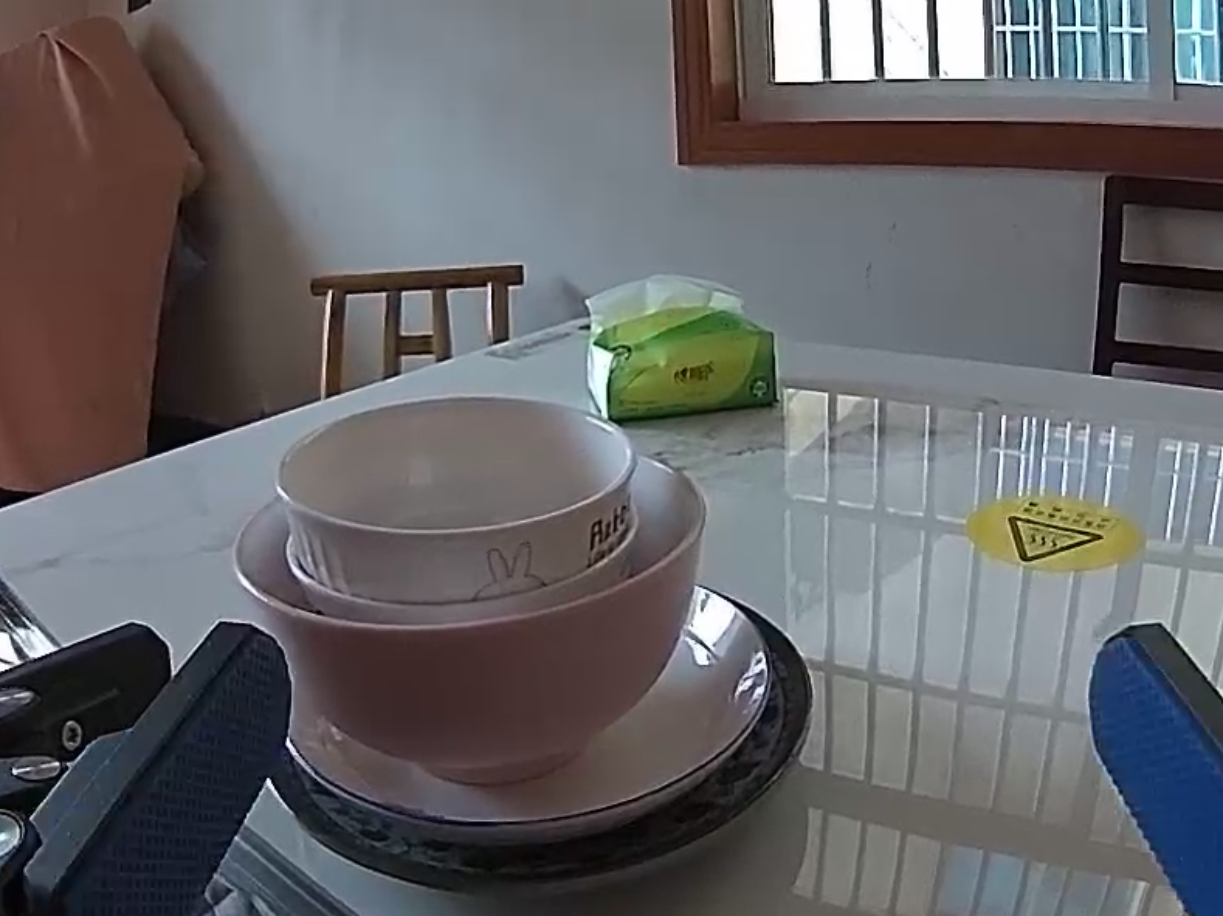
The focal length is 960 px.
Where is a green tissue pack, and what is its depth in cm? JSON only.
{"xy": [671, 346], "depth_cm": 70.4}
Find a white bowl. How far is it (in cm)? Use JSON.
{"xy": [422, 501], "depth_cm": 29.8}
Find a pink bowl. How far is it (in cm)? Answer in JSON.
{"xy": [490, 696], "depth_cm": 23.4}
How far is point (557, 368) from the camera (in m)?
0.861
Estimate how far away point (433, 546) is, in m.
0.239
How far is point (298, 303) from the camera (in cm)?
217.3
